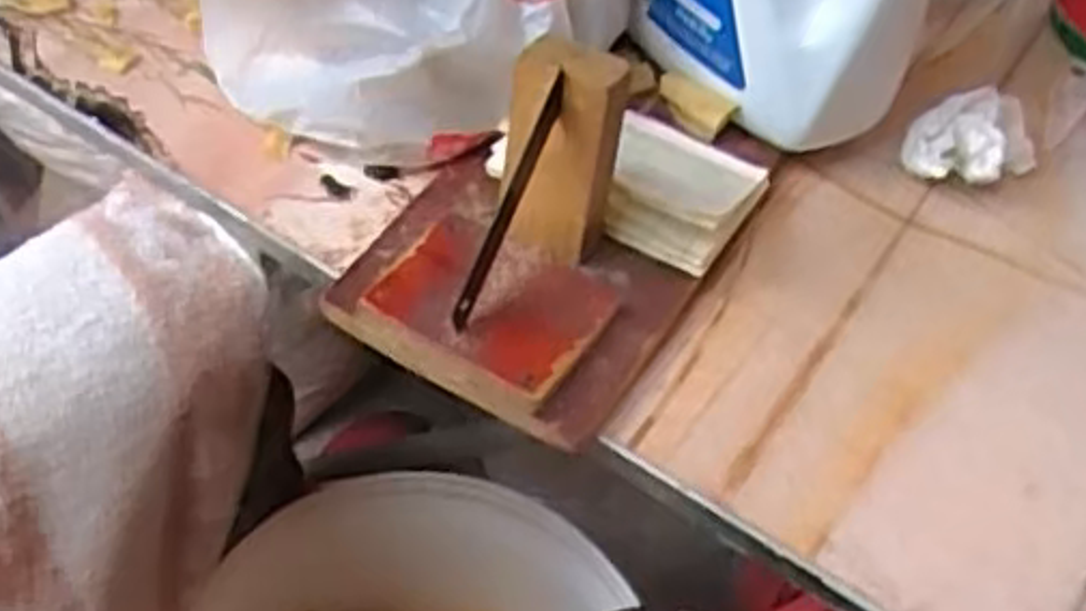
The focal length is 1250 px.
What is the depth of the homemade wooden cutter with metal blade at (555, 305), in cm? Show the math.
Endpoints: (623, 59), (377, 355)
Real span ≈ 14.4 cm
Span in the image = √((623 − 377)² + (355 − 59)²) = 385 px
Depth = focal length × real span ÷ span in the image = 1250 × 14.4 ÷ 385 = 46.8 cm
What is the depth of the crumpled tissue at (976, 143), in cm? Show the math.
Endpoints: (900, 148), (1035, 148)
Real span ≈ 6.0 cm
Span in the image = 1035 − 900 = 135 px
Depth = focal length × real span ÷ span in the image = 1250 × 6.0 ÷ 135 = 55.6 cm
